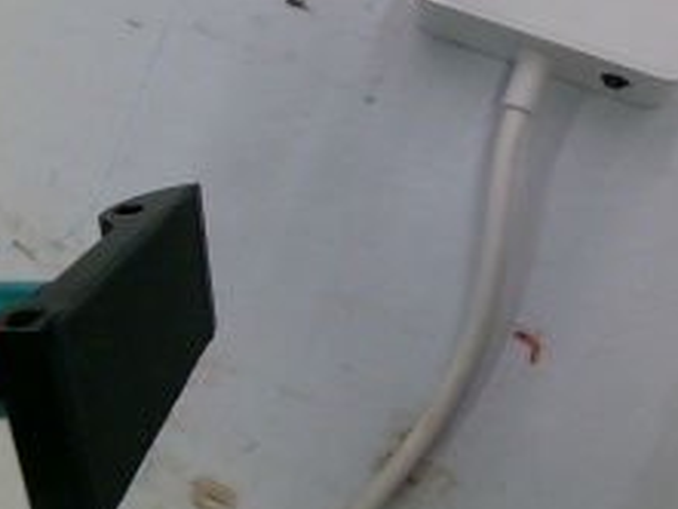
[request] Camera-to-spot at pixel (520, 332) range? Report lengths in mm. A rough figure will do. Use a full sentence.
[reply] The camera is separated from the spot at pixel (520, 332) by 206mm.
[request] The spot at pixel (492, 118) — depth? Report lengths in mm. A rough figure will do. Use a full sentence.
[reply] The distance between the lens and the spot at pixel (492, 118) is 208mm.
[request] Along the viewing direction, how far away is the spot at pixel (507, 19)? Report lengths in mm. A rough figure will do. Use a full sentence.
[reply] The range from the camera to the spot at pixel (507, 19) is 179mm.
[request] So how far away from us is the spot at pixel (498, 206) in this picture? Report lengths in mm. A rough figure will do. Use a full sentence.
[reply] From the lens, the spot at pixel (498, 206) is about 198mm away.
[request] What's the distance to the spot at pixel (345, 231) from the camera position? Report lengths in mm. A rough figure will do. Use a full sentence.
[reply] Relative to the camera, the spot at pixel (345, 231) sits at a depth of 219mm.
